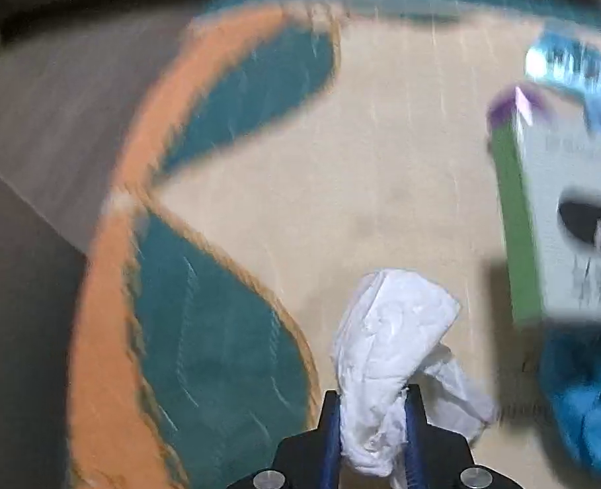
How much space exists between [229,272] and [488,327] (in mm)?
109

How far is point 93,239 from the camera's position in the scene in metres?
0.51

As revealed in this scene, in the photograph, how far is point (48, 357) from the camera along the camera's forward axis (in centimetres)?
17.9

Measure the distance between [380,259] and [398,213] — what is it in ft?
0.08

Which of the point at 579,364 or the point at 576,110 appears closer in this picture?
the point at 579,364

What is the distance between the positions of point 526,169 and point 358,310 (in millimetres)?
69

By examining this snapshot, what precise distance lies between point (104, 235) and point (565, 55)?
0.30m

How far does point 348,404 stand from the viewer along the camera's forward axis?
11.0 centimetres

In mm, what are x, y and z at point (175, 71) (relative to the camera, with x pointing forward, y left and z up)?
(248, 87, 117)

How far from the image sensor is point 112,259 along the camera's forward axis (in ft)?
0.61

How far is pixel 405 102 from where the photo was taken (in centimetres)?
21.0

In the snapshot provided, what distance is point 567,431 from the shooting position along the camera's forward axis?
0.348 ft

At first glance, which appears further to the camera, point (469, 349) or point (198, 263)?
point (198, 263)

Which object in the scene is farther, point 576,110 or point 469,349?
point 576,110

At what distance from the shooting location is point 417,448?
8.1 centimetres

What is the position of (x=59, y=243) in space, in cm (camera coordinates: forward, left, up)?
(21.1, 14.3, 0.5)

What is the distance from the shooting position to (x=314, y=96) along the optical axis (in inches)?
8.63

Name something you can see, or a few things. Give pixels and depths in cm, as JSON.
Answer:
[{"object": "crumpled white paper tissue", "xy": [395, 329], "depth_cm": 11.7}]
